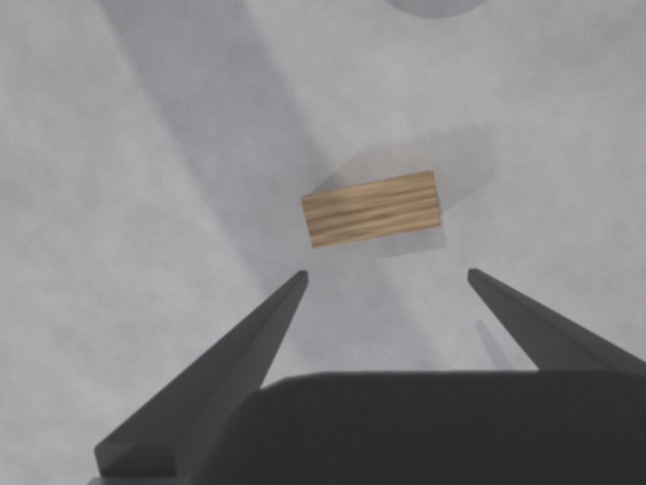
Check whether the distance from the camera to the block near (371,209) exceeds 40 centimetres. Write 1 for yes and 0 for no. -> 0
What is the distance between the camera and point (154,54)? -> ~22.7 centimetres
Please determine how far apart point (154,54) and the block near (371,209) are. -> ~18.9 centimetres
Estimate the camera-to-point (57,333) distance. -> ~31.2 centimetres
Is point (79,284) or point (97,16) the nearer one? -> point (97,16)
